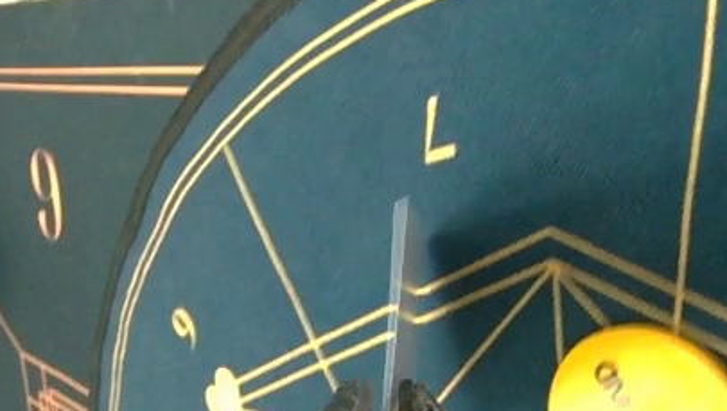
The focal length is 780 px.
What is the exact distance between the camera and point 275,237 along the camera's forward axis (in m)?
0.259

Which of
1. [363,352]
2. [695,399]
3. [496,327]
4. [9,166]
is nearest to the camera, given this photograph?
[695,399]

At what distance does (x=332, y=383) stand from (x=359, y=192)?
65mm

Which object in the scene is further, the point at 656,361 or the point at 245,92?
the point at 245,92

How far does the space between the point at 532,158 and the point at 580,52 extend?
1.04 inches

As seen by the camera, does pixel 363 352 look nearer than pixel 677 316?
No

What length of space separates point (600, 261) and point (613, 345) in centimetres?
1.9

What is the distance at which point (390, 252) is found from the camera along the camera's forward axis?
0.732ft

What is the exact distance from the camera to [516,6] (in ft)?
0.607

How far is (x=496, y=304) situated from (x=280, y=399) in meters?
0.104

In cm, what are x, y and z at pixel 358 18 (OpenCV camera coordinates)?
(-0.1, -5.0, 22.1)

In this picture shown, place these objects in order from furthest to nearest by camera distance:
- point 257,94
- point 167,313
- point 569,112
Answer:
point 167,313, point 257,94, point 569,112

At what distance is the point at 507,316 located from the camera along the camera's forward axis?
0.642 ft

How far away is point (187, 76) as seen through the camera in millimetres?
288

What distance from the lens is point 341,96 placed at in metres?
0.229

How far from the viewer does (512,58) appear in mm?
187

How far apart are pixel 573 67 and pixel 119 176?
22.0cm

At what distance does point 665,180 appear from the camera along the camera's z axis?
6.42 inches

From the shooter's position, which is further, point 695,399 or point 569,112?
point 569,112

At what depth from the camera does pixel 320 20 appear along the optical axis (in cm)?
23.3

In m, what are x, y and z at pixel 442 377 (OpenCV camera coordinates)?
(0.022, 0.048, 0.214)

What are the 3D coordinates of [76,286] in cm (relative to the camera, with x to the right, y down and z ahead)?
(-13.9, 4.0, 38.0)

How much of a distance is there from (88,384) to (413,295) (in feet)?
0.773
